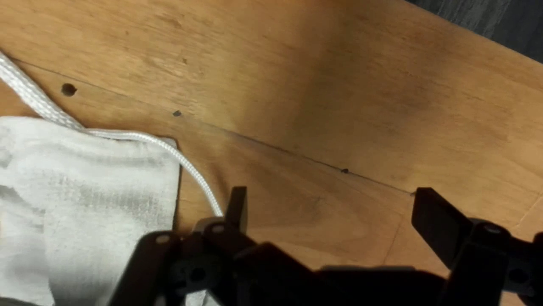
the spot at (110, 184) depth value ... 0.24 m
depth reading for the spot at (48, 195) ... 0.23 m
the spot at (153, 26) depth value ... 0.23 m
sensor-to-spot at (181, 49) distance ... 0.23 m
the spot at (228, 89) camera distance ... 0.24 m
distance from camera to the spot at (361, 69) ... 0.25 m
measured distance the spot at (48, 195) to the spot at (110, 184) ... 0.04 m
